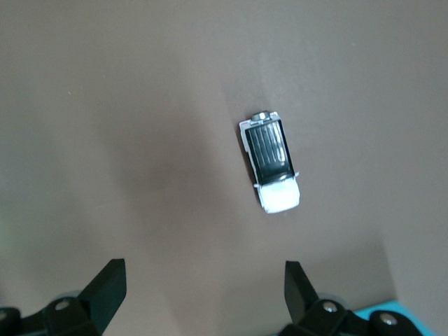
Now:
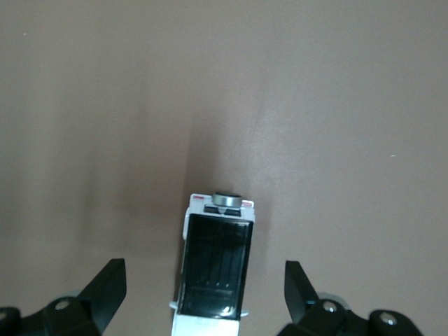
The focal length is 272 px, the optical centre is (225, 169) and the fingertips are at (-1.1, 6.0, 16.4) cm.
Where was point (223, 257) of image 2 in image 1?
[272, 145]
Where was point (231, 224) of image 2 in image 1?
[268, 125]
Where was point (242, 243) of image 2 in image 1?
[279, 133]
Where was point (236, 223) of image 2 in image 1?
[271, 124]
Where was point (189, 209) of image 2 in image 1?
[242, 130]
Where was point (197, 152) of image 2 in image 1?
[231, 99]
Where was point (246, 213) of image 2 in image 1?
[274, 118]
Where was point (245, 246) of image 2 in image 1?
[281, 133]
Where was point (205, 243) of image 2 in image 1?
[259, 142]
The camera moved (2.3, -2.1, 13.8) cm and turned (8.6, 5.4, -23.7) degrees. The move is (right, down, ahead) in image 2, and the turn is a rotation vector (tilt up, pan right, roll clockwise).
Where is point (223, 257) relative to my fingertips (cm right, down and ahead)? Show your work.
Same point in image 1: (272, 145)
Lens distortion: small
Without the rotation = (272, 145) rotated by (-8.6, -5.4, 23.7) degrees = (244, 200)
Disparity in y = 200 - 257 = -57 px
Pixels from centre = 200 - 169 = 31 px
Depth = (focal length * move down - pixels from centre * move ahead) / disparity = (272 * (-2.1) - 31 * 13.8) / (-57) = (-571.2 - 427.8) / (-57) = -999 / (-57) = 17.5 cm
Right of the camera = (x - centre x) * depth / focal length = (223 - 225) * 17.5 / 272 = -0.1 cm
Down from the camera = (y - centre y) * depth / focal length = (257 - 169) * 17.5 / 272 = 5.7 cm
Offset = (right, down, depth) - fingertips = (-0.1, 5.7, 17.5) - (-1.1, 6.0, 16.4) = (1.0, -0.3, 1.1) cm
Between the fingers? maybe
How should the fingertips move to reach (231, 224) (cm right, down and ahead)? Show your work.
Same point in image 1: (268, 125)
Lens distortion: small
Without the rotation = (268, 125) rotated by (-8.6, -5.4, 23.7) degrees = (248, 181)
Disparity in y = 181 - 224 = -43 px
Pixels from centre = 181 - 169 = 12 px
Depth = (focal length * move down - pixels from centre * move ahead) / disparity = (272 * (-2.1) - 12 * 13.8) / (-43) = (-571.2 - 165.6) / (-43) = -736.8 / (-43) = 17.1 cm
Right of the camera = (x - centre x) * depth / focal length = (231 - 225) * 17.1 / 272 = 0.4 cm
Down from the camera = (y - centre y) * depth / focal length = (224 - 169) * 17.1 / 272 = 3.5 cm
Offset = (right, down, depth) - fingertips = (0.4, 3.5, 17.1) - (-1.1, 6.0, 16.4) = (1.5, -2.5, 0.7) cm
Between the fingers? no
